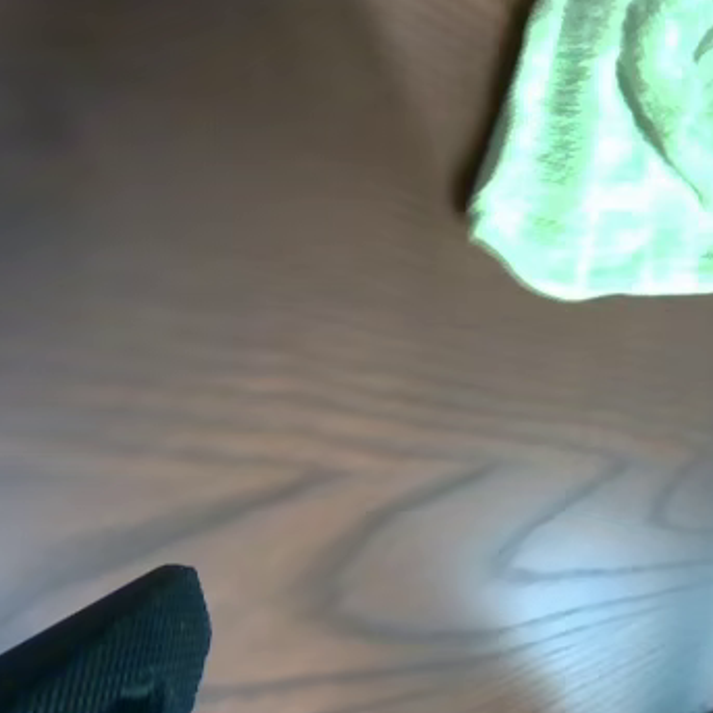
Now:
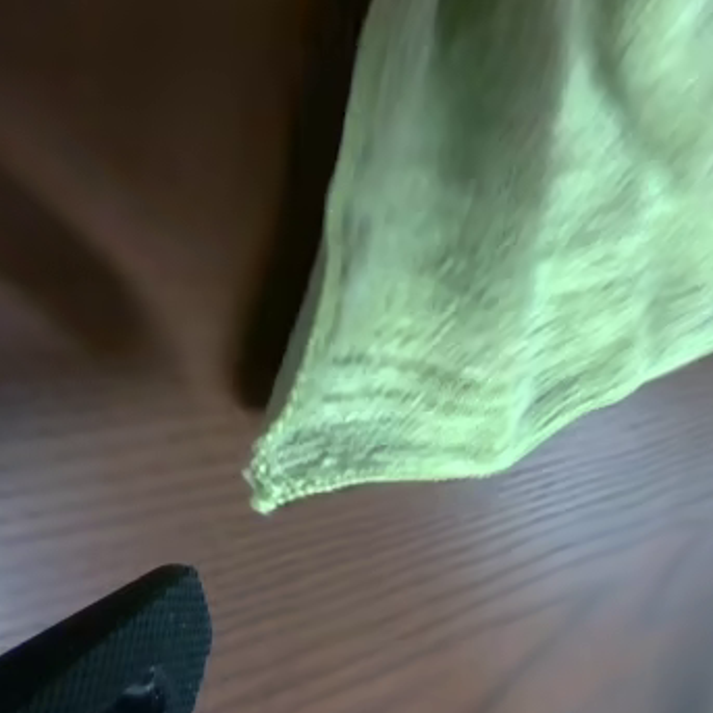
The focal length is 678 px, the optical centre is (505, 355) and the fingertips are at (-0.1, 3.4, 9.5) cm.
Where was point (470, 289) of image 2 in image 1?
[563, 166]
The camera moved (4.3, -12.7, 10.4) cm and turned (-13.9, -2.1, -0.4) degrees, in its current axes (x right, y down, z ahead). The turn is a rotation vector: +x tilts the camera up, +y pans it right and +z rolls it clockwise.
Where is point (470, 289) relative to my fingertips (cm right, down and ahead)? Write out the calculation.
In image 1: (563, 166)
Lens distortion: small
Without the rotation = (563, 166) rotated by (13.9, 2.1, 0.4) degrees = (598, -29)
Shift in y = -29 - 289 = -318 px
Pixels from centre = -29 - 355 = -384 px
Depth = (focal length * move down - pixels from centre * move ahead) / shift = (678 * (-12.7) - (-384) * 10.4) / (-318) = (-8610.6 - (-3993.6)) / (-318) = -4617 / (-318) = 14.5 cm
Right of the camera = (x - centre x) * depth / focal length = (470 - 505) * 14.5 / 678 = -0.7 cm
Down from the camera = (y - centre y) * depth / focal length = (289 - 355) * 14.5 / 678 = -1.4 cm
From the fingertips = (right, down, depth) - fingertips = (-0.7, -1.4, 14.5) - (-0.1, 3.4, 9.5) = (-0.6, -4.8, 5.0) cm
Between the fingers? no
